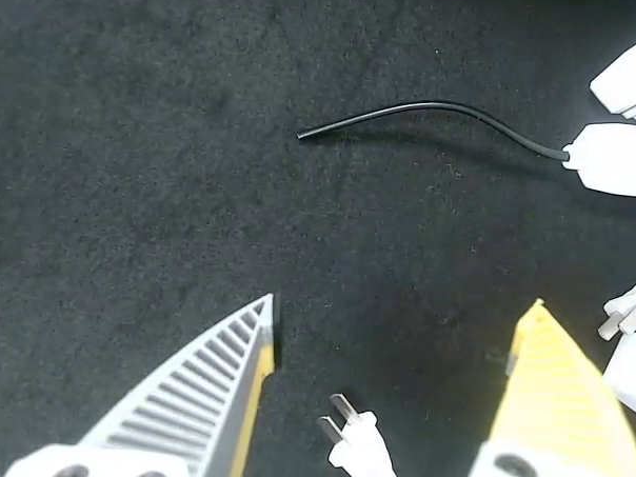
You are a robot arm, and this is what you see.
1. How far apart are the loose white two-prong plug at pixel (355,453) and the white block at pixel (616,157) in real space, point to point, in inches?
6.7
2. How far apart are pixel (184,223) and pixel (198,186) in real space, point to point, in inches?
0.7
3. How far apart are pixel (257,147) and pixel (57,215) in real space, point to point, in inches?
3.5
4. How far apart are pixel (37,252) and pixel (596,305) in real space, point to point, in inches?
9.6
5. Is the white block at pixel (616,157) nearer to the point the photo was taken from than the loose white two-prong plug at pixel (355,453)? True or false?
False
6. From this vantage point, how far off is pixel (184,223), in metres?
0.204
